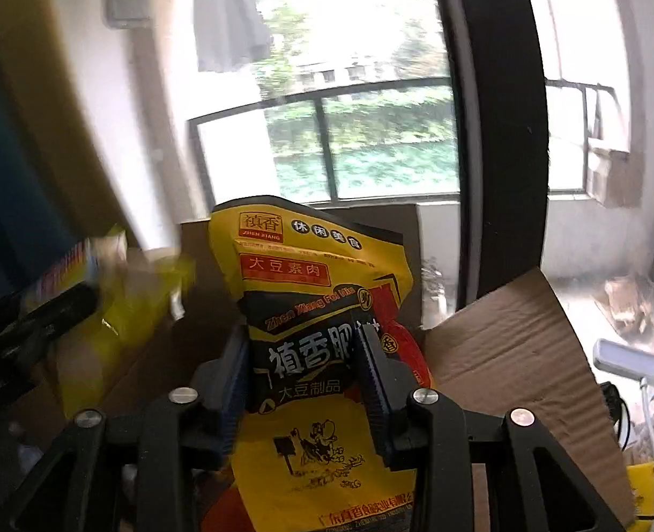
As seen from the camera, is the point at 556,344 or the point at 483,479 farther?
the point at 556,344

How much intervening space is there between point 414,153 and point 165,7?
1569 millimetres

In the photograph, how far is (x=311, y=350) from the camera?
11.3 centimetres

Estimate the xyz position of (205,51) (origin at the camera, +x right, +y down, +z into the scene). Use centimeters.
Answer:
(-43.7, -78.3, 96.2)

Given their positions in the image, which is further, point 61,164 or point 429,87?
point 429,87

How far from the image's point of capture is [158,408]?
68mm

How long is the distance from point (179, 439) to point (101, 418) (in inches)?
0.89

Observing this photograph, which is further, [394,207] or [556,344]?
[394,207]

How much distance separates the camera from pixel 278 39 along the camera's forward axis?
4.584ft

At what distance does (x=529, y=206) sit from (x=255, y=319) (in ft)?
0.784

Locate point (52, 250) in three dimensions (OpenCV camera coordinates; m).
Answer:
(-0.264, -0.010, 0.238)

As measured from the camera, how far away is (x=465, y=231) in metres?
0.304

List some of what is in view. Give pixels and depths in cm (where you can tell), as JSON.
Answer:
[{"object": "chip bag", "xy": [132, 293]}, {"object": "box", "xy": [513, 357], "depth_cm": 18.2}]

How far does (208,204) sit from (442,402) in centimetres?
202.8

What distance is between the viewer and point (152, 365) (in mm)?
309

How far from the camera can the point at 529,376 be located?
16.3cm

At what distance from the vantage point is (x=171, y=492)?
4.6cm

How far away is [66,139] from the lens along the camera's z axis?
0.688 feet
